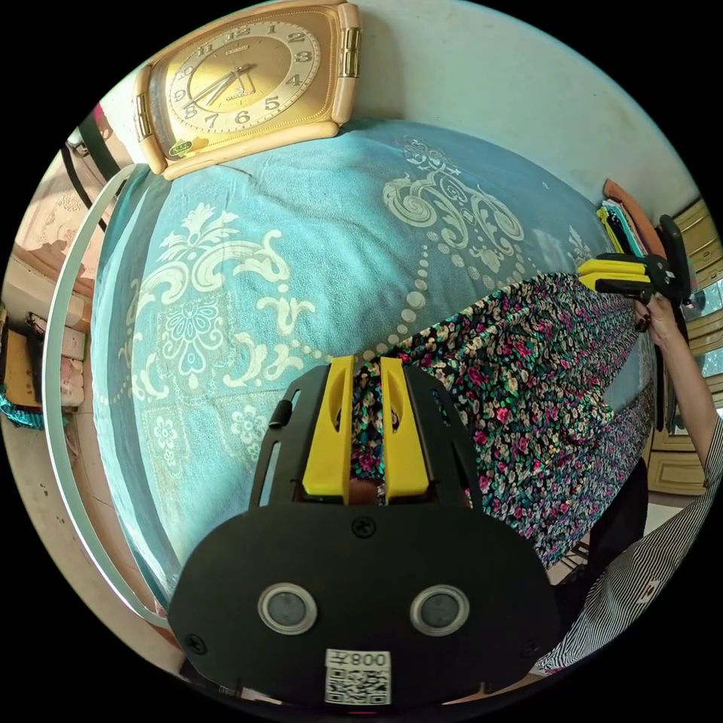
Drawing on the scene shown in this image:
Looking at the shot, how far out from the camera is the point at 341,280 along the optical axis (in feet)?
0.68

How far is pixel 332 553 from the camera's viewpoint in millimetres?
40

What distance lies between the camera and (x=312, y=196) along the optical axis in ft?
0.71

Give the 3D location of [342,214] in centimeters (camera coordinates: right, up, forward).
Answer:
(-2.9, 18.7, 21.7)

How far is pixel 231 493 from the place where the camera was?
6.62 inches

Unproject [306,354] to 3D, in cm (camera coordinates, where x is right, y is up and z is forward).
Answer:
(-5.7, 1.3, 19.5)

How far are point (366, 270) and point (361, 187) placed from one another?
0.464 ft

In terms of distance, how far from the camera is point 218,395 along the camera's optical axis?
0.18 m

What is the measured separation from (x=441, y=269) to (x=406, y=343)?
10.9 centimetres

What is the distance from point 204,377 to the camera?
17.9 centimetres

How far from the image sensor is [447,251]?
8.98 inches

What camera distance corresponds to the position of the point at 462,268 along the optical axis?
227 millimetres

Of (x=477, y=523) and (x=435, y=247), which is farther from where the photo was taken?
(x=435, y=247)

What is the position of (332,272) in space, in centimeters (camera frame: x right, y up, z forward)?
(-3.5, 10.0, 20.7)

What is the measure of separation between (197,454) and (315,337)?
0.584 ft

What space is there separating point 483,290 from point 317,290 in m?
0.20

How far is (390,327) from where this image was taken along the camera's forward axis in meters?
0.21

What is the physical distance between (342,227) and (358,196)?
61 mm

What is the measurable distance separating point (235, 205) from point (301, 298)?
184 mm

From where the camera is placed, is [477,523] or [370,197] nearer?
[477,523]
